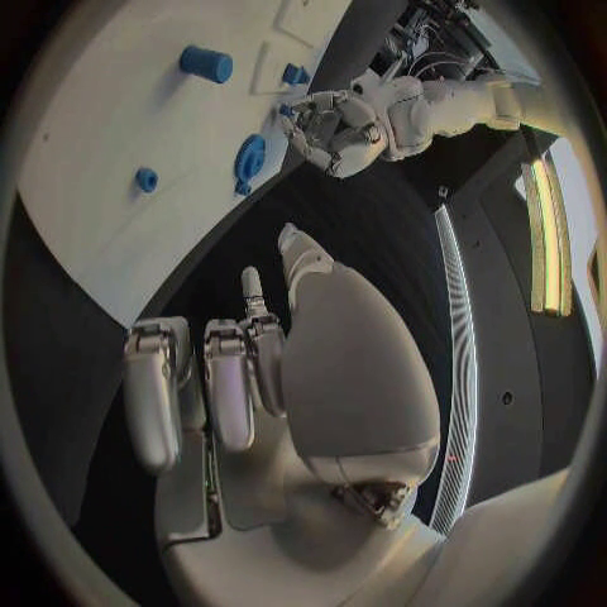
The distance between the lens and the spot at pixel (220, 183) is 19.5 centimetres.
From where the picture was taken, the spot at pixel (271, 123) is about 20.4 centimetres away.
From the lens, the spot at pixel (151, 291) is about 16.6 centimetres away.
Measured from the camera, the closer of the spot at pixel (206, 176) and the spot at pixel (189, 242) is the spot at pixel (206, 176).
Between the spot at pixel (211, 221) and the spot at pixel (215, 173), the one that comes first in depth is the spot at pixel (215, 173).
